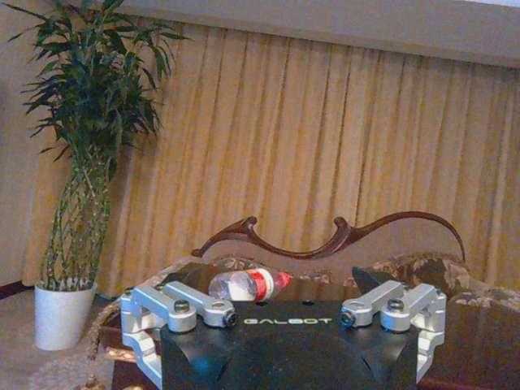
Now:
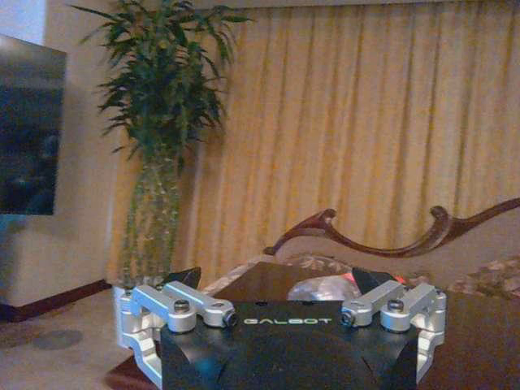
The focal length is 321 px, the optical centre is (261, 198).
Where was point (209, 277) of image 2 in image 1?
[137, 277]
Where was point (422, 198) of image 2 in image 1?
[330, 209]
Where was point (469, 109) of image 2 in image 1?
[369, 137]
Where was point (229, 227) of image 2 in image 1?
[158, 230]
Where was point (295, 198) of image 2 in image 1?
[222, 205]
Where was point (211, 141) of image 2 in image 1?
[144, 148]
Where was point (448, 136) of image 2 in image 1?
[352, 158]
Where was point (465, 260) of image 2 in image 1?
[357, 261]
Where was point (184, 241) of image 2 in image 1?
[112, 243]
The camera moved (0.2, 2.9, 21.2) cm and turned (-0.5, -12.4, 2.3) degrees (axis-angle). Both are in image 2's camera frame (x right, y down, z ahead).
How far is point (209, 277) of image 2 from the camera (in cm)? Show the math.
Match in image 1: (137, 277)
Lens distortion: small
With the camera's turn undone = (137, 277) rotated by (0.5, 12.4, -2.3) degrees = (215, 273)
Parallax in x = 215 − 209 = 6 px, too small to triangulate
Depth by eye ≈ 245.1 cm
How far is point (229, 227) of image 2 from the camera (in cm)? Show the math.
Match in image 1: (158, 230)
Lens distortion: small
With the camera's turn undone = (158, 230) rotated by (0.5, 12.4, -2.3) degrees = (232, 228)
Parallax in x = 232 − 229 = 3 px, too small to triangulate
Depth by eye ≈ 244.5 cm
